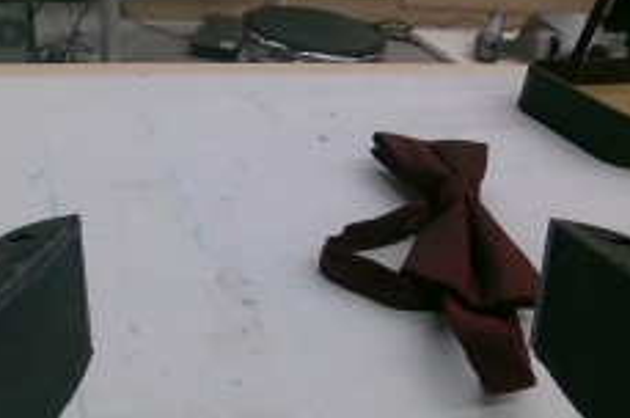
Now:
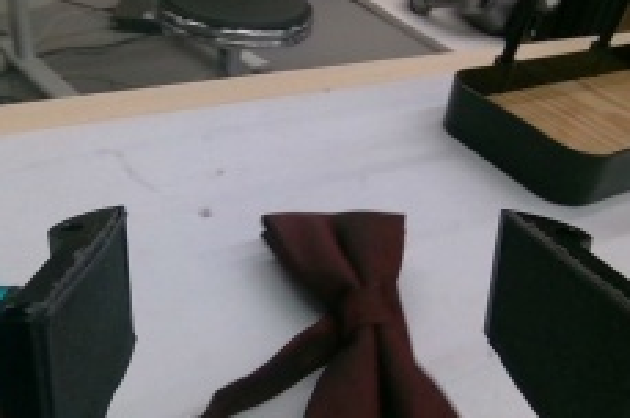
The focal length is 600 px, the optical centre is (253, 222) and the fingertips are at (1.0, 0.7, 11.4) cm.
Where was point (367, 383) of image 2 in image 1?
[461, 230]
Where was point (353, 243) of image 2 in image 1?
[447, 156]
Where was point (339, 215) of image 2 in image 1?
[435, 143]
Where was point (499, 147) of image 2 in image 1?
[565, 119]
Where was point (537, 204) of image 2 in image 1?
[597, 164]
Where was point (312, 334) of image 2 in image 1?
[414, 207]
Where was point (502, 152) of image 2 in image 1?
[567, 124]
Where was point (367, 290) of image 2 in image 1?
[459, 178]
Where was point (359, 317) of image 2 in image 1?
[453, 193]
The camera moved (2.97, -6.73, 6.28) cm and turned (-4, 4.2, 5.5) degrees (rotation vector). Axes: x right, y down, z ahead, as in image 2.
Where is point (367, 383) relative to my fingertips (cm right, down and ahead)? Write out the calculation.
In image 1: (461, 230)
Lens distortion: small
With the camera's turn undone = (461, 230) rotated by (4, -4.2, -5.5) degrees = (411, 171)
Parallax in y = 171 − 383 = -212 px
Pixels from centre = 171 − 222 = -51 px
Depth = (focal length × move down − pixels from centre × move ahead) / parallax = (600 × (-6.73) − (-51) × 6.28) / (-212) = (-4038 − (-320.28)) / (-212) = -3717.72 / (-212) = 17.5 cm
Right of the camera = (x − centre x) × depth / focal length = (367 − 253) × 17.5 / 600 = 3.3 cm
Down from the camera = (y − centre y) × depth / focal length = (383 − 222) × 17.5 / 600 = 4.7 cm
From the fingertips = (right, down, depth) − fingertips = (3.3, 4.7, 17.5) − (1.0, 0.7, 11.4) = (2.3, 4.0, 6.1) cm
Would closing now pinch that exact spot? no
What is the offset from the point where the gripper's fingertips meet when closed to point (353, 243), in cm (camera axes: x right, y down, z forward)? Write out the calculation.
In image 1: (447, 156)
Lens distortion: small
With the camera's turn undone = (447, 156) rotated by (4, -4.2, -5.5) degrees = (392, 99)
Parallax in y = 99 − 243 = -144 px
Pixels from centre = 99 − 222 = -123 px
Depth = (focal length × move down − pixels from centre × move ahead) / parallax = (600 × (-6.73) − (-123) × 6.28) / (-144) = (-4038 − (-772.44)) / (-144) = -3265.56 / (-144) = 22.7 cm
Right of the camera = (x − centre x) × depth / focal length = (353 − 253) × 22.7 / 600 = 3.8 cm
Down from the camera = (y − centre y) × depth / focal length = (243 − 222) × 22.7 / 600 = 0.8 cm
From the fingertips = (right, down, depth) − fingertips = (3.8, 0.8, 22.7) − (1.0, 0.7, 11.4) = (2.8, 0.1, 11.3) cm
Would closing now pinch that exact spot? no
